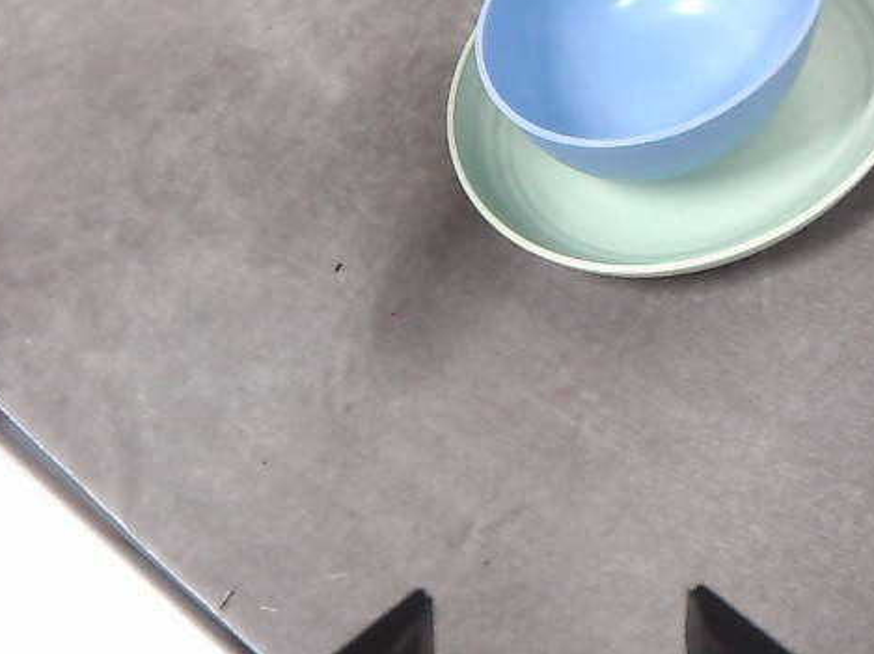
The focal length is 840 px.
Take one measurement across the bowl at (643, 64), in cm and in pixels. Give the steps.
Actual size ≈ 12.0 cm
Edge pixels: (481, 75), (794, 75)
Size in the image = 794 - 481 = 313 px
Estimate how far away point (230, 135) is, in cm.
45.5
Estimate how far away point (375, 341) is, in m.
0.38
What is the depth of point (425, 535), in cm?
33.3
